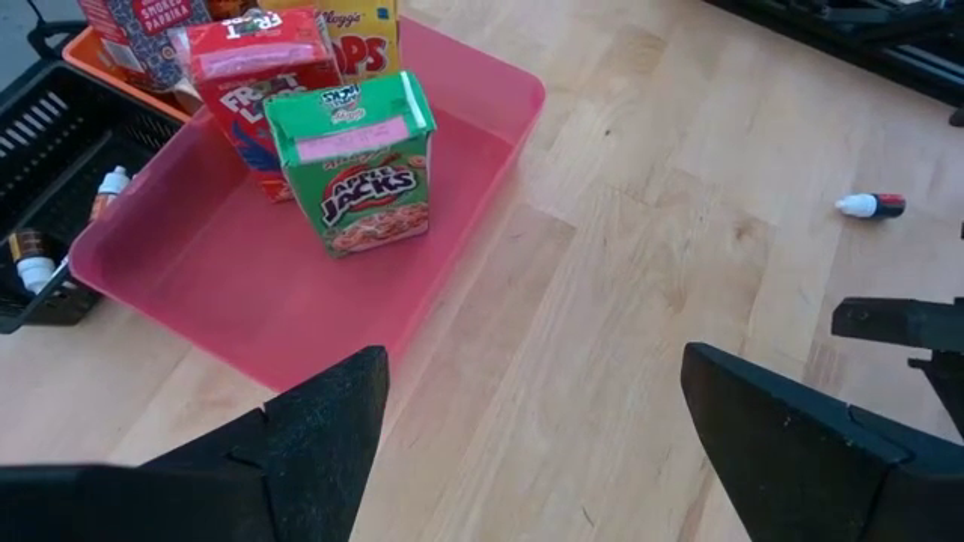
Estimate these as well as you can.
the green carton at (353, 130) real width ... 73 mm
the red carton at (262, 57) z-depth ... 244 mm
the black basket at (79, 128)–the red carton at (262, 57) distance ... 200 mm
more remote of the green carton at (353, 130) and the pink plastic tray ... The pink plastic tray
